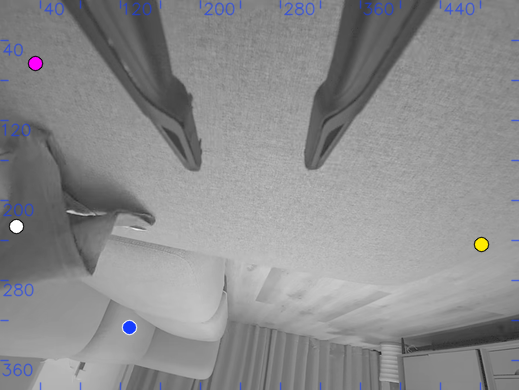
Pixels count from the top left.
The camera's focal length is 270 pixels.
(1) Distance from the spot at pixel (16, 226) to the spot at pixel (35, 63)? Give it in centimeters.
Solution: 15.4
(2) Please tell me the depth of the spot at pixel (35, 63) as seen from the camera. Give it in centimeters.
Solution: 18.7
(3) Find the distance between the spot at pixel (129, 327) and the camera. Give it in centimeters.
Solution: 183.5
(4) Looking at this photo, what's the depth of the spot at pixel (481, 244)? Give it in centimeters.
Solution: 31.2
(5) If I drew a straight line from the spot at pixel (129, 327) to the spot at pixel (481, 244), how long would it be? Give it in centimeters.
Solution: 210.6
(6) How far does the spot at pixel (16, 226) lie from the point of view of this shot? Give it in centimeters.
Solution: 24.1
